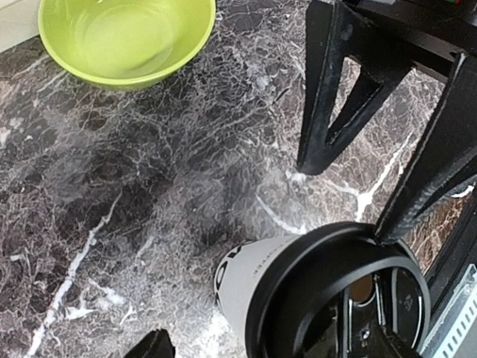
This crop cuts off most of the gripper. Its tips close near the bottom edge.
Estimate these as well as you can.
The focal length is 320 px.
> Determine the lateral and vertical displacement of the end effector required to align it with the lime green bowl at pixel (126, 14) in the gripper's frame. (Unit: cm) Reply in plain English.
Move 10.3 cm left and 11.2 cm up.
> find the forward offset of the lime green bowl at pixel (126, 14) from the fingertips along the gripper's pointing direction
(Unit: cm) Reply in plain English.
Close to 17.1 cm.
